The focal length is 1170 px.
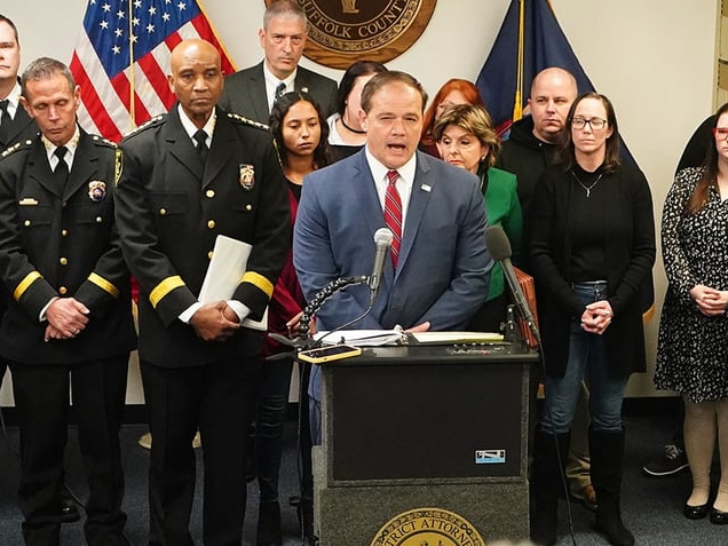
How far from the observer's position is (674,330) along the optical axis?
4.74 m

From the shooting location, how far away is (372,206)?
3.59 meters

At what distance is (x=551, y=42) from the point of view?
562cm

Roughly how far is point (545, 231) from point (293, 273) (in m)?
0.96

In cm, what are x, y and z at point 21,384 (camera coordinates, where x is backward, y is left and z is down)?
(-409, 119, 38)

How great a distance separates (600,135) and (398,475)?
74.3 inches

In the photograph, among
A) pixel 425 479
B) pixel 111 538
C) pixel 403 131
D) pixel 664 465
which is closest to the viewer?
pixel 425 479

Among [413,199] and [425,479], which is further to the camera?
[413,199]

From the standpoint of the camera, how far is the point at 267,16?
4999 mm

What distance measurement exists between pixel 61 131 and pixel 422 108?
4.13 feet

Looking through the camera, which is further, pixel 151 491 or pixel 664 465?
pixel 664 465

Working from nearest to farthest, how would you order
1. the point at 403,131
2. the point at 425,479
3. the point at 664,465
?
the point at 425,479 < the point at 403,131 < the point at 664,465

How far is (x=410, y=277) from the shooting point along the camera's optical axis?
3.58 m

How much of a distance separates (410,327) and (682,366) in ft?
5.32

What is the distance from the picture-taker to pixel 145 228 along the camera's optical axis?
12.5ft

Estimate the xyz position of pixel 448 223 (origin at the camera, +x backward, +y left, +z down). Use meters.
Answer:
(-3.62, -0.26, -0.15)

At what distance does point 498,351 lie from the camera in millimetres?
2972

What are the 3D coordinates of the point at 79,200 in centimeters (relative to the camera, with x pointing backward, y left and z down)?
(-400, 97, -24)

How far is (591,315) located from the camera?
4.27m

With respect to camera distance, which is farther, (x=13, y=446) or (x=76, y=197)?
(x=13, y=446)

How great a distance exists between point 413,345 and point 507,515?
50 cm

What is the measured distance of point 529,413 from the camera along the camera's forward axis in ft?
9.99

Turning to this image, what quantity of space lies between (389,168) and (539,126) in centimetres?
138
